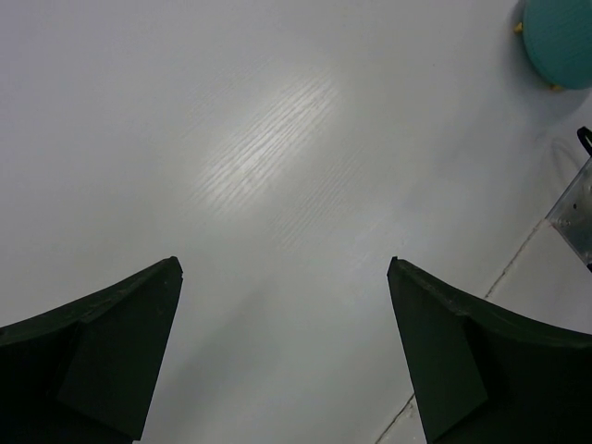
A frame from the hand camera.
Of the spot at <363, 397> and the spot at <94, 317>, the more remote from the camera is the spot at <363, 397>.
From the viewpoint of this photo, the spot at <455, 77> is 42.1 centimeters away.
The camera's distance to the spot at <448, 272> comes out to 41.1 centimeters.
The depth of the spot at <316, 38> is 37.6 centimeters.
In this photo, of the spot at <402, 229> and the spot at <49, 118>, the one closer to the camera is the spot at <49, 118>.
Between the spot at <402, 229> and the spot at <363, 397>, the distance is 18.2 centimeters.
